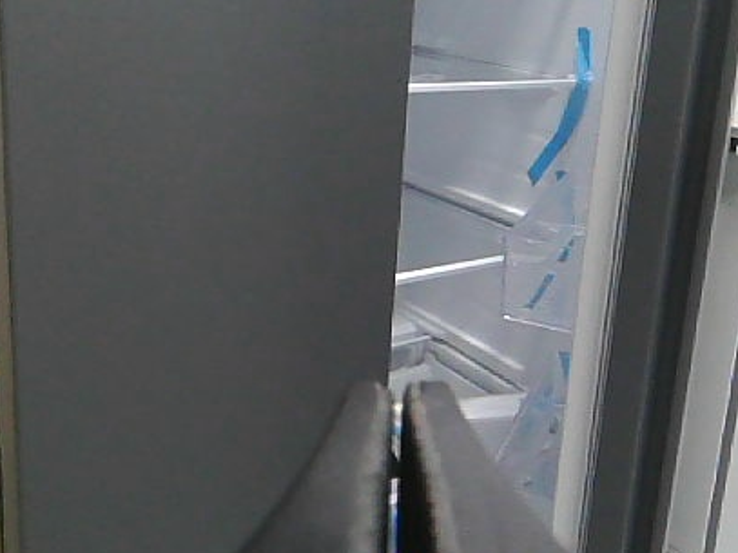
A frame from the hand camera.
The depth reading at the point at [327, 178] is 0.750 m.
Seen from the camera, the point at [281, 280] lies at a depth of 0.756 m.
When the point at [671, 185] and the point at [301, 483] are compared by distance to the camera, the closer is the point at [301, 483].
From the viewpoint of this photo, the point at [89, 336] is 0.676 m away.
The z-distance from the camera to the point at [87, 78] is 0.618 m.
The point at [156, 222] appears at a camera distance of 0.679 m.
